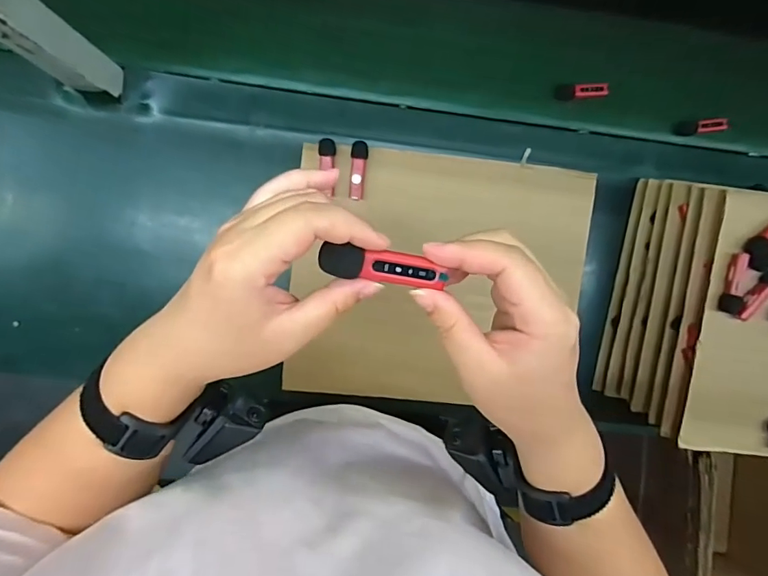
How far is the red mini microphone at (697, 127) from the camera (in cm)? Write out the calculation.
Opposite edges: (672, 129), (729, 124)
True span across the line of sight ≈ 7.7 cm
Apparent span = √((729 − 672)² + (129 − 124)²) = 57 px
Focal length ≈ 470 px
Depth = focal length × true span / apparent span = 470 × 7.7 / 57 = 63.5 cm
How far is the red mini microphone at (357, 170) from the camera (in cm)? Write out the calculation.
Opposite edges: (359, 140), (357, 200)
True span across the line of sight ≈ 6.9 cm
Apparent span = √((359 − 357)² + (200 − 140)²) = 60 px
Depth = focal length × true span / apparent span = 470 × 6.9 / 60 = 54.0 cm
